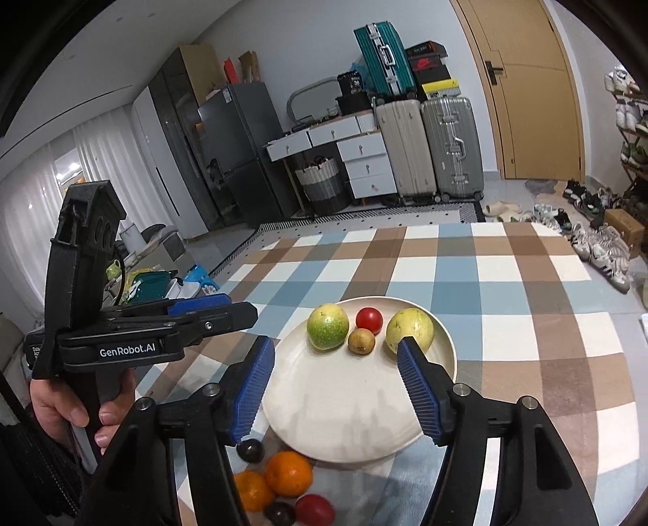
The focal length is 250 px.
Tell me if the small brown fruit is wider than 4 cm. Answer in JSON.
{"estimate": false}
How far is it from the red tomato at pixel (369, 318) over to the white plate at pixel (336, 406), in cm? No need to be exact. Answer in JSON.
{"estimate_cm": 10}
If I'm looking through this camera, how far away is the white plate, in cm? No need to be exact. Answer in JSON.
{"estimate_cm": 22}
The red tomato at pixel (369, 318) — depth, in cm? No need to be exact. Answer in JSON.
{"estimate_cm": 27}
